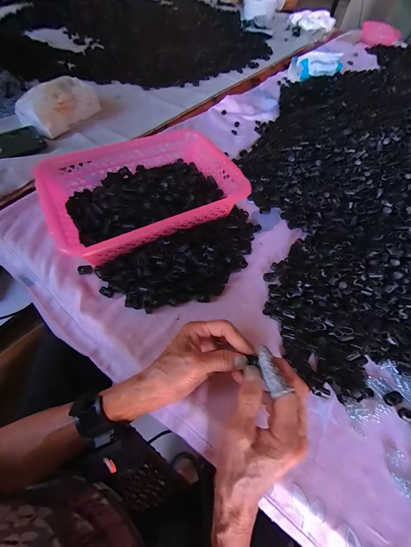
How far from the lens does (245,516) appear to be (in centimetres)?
21.8

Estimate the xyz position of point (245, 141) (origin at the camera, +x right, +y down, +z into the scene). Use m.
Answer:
(0.101, -0.332, 0.632)

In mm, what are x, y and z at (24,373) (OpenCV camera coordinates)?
(-461, 255, 642)

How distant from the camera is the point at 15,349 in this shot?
2.056ft

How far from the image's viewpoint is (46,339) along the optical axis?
25.76 inches

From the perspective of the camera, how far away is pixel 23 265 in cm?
40.2

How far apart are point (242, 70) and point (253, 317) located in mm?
906

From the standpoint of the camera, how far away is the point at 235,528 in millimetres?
214

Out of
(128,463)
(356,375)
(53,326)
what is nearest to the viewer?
(356,375)

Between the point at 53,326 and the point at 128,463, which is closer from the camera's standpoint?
the point at 53,326

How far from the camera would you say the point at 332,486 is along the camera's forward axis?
269 mm

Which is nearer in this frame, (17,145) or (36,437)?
(36,437)

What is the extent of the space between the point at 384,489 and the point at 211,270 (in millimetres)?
322

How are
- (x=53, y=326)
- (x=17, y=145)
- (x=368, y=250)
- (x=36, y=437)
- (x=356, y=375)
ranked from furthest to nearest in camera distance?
(x=17, y=145)
(x=368, y=250)
(x=53, y=326)
(x=356, y=375)
(x=36, y=437)

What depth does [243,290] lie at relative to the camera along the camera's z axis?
0.390 metres

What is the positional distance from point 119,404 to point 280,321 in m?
0.232

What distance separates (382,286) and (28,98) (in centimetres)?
75.9

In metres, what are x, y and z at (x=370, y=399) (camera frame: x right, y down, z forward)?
(0.205, 0.157, 0.314)

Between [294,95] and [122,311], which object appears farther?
[294,95]

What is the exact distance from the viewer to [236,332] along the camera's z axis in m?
0.290

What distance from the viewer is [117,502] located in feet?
1.154

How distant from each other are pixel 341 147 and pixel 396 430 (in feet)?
1.539

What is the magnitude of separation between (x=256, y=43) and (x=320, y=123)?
71.8 centimetres
